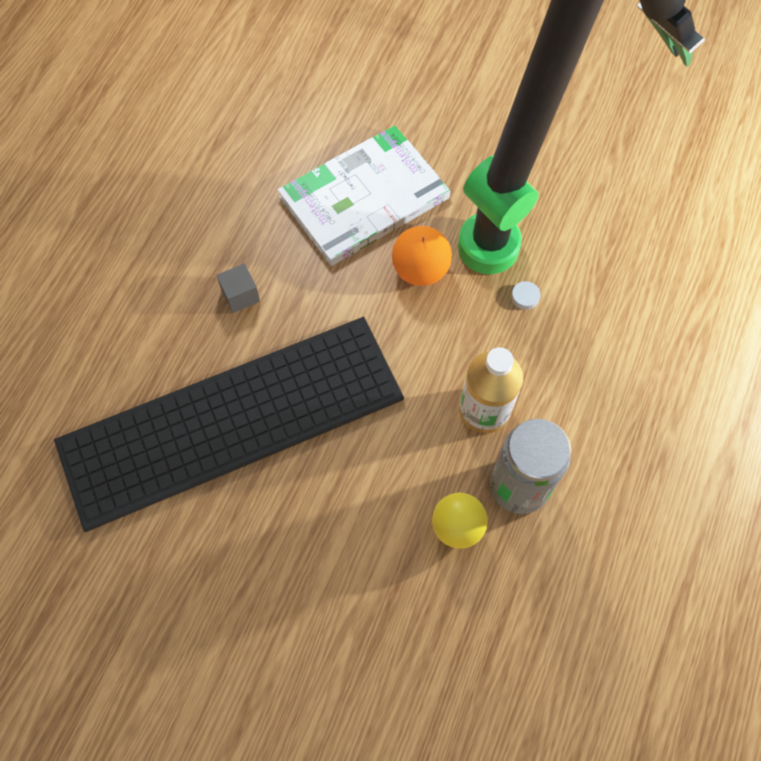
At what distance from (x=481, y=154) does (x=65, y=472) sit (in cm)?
74.2

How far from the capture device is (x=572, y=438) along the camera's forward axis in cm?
117.0

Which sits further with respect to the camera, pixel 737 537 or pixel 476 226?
pixel 476 226

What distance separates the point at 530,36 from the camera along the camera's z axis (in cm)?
143.6

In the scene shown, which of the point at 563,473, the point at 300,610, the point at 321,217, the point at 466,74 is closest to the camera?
the point at 563,473

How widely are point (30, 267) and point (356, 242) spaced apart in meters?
0.458

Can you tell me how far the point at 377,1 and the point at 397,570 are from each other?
0.922 metres

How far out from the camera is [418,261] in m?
1.195

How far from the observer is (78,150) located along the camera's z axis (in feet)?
4.406

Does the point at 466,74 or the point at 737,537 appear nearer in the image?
the point at 737,537

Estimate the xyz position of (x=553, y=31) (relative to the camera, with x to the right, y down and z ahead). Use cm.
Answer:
(17.7, -35.6, 91.9)

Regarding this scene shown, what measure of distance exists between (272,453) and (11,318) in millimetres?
416

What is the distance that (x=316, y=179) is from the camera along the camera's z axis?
1303mm

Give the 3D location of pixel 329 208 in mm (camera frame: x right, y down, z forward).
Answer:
(-73, -244, 1284)

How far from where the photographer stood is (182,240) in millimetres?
1283

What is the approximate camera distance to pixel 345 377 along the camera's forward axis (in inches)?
46.57

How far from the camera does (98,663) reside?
1056 mm

